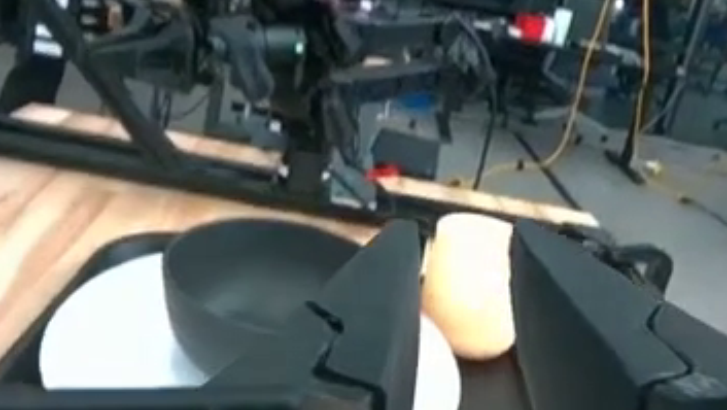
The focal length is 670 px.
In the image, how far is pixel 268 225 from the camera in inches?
20.01

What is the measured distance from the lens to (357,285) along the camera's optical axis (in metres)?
0.081

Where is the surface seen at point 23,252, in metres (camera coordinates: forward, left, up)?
(0.549, 0.265, -0.035)

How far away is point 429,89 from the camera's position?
31.18 inches

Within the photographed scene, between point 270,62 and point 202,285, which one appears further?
point 270,62

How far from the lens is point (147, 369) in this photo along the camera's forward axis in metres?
0.431

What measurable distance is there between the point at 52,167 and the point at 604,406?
73.1 centimetres

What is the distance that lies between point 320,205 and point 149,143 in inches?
7.44

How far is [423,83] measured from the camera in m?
0.777

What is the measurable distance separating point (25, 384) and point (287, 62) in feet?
1.170

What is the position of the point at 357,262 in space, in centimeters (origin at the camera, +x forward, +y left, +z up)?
(8.8, 0.1, -0.7)

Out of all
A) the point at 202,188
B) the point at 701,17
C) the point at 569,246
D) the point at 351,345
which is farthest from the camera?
the point at 701,17

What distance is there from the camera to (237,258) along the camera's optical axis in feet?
1.625

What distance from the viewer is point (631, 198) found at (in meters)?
3.812

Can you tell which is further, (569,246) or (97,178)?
(97,178)

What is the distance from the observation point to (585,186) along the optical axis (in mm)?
3856

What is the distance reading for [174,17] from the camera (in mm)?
556

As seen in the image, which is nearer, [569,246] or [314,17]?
[569,246]

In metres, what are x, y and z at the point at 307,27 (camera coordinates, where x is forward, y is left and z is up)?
(0.640, 0.053, 0.171)

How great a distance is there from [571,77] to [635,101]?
19.77 inches

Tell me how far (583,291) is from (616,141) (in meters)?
4.951

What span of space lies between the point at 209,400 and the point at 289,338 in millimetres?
33

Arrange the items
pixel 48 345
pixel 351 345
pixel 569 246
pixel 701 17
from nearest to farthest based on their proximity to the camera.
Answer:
pixel 351 345, pixel 569 246, pixel 48 345, pixel 701 17
